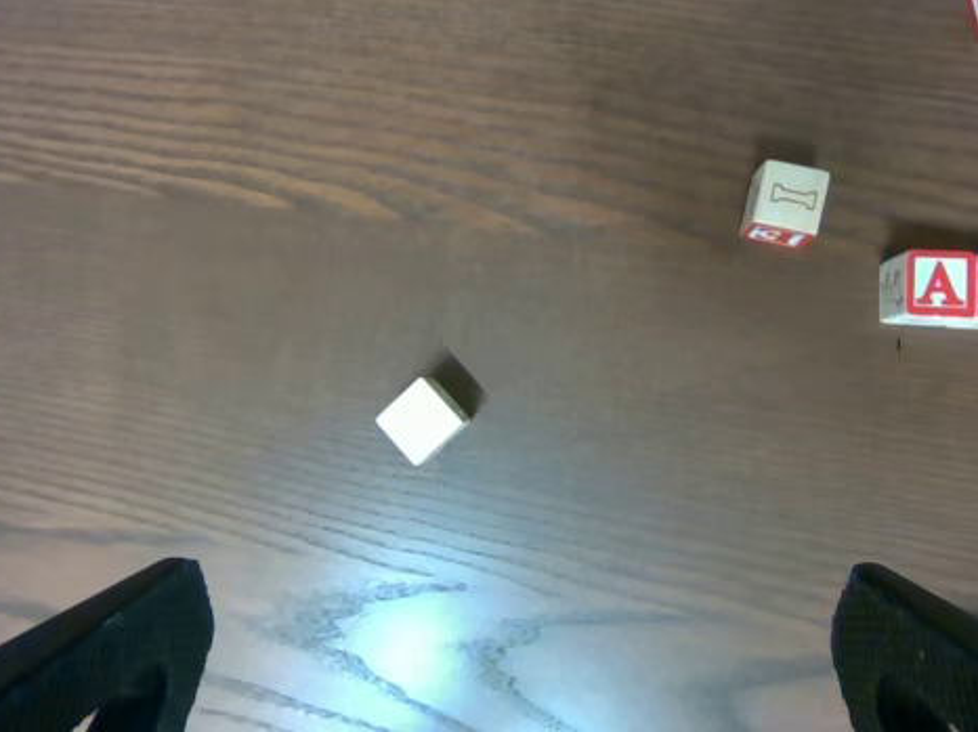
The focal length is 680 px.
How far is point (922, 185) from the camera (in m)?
0.332
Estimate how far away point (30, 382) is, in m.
0.373
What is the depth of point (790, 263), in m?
0.336
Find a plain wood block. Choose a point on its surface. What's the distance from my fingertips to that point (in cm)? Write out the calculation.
Where the fingertips would meet: at (508, 596), depth ≈ 9.5 cm
Plain wood block: at (422, 418), depth ≈ 31.9 cm
Forward = object depth - fingertip depth = 31.9 - 9.5 = 22.4 cm
Right of the fingertips ≈ -4.2 cm
Down from the fingertips ≈ -0.4 cm
Total distance = sqrt(forward^2 + right^2 + down^2) = sqrt(22.4^2 + (-4.2)^2 + (-0.4)^2) = 22.8 cm
